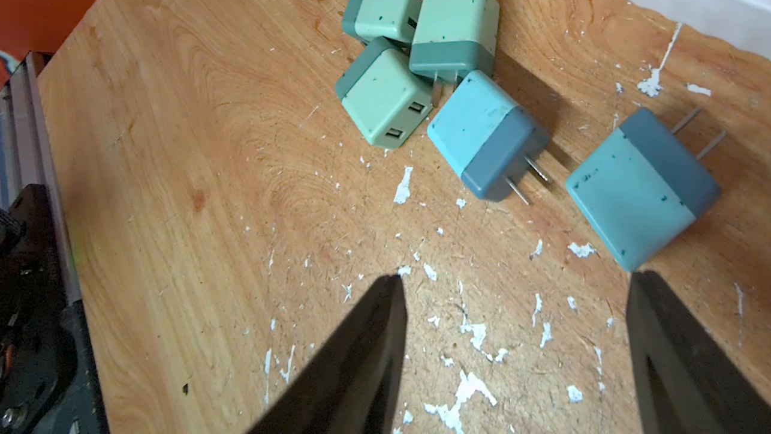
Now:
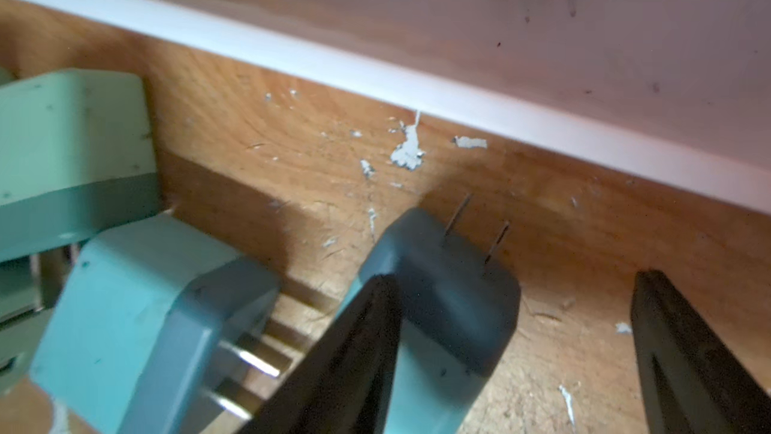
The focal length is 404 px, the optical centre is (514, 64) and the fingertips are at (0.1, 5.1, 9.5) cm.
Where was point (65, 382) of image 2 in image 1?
[444, 135]
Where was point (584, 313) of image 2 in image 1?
[768, 235]
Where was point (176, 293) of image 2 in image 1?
[512, 107]
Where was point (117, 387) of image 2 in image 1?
[469, 147]
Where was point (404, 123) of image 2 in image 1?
[652, 66]
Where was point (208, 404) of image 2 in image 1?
[505, 183]
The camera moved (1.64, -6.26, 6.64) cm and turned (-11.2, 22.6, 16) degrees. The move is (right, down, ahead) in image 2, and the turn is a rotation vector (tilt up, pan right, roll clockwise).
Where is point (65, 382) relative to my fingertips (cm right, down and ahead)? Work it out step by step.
In image 1: (444, 135)
Lens distortion: small
With the camera's turn undone = (444, 135) rotated by (11.2, -22.6, -16) degrees = (279, 103)
Disparity in y = 103 - 382 = -279 px
Pixels from centre = 103 - 64 = 39 px
Depth = (focal length · move down - pixels from centre · move ahead) / disparity = (404 · (-6.26) - 39 · 6.64) / (-279) = (-2529.04 - 258.96) / (-279) = -2788 / (-279) = 10.0 cm
Right of the camera ≈ -11.2 cm
Down from the camera ≈ 7.4 cm
From the fingertips = (right, down, depth) - fingertips = (-11.2, 7.4, 10.0) - (0.1, 5.1, 9.5) = (-11.3, 2.3, 0.5) cm
Would closing now pinch that exact spot? no
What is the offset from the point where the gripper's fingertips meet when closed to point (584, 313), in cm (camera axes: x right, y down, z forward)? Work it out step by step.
In image 1: (768, 235)
Lens distortion: small
With the camera's turn undone = (768, 235) rotated by (11.2, -22.6, -16) degrees = (596, 89)
Disparity in y = 89 - 313 = -224 px
Pixels from centre = 89 - 64 = 25 px
Depth = (focal length · move down - pixels from centre · move ahead) / disparity = (404 · (-6.26) - 25 · 6.64) / (-224) = (-2529.04 - 166) / (-224) = -2695.04 / (-224) = 12.0 cm
Right of the camera ≈ 2.1 cm
Down from the camera ≈ 6.8 cm
From the fingertips = (right, down, depth) - fingertips = (2.1, 6.8, 12.0) - (0.1, 5.1, 9.5) = (2.0, 1.7, 2.5) cm
Would closing now pinch that exact spot? no
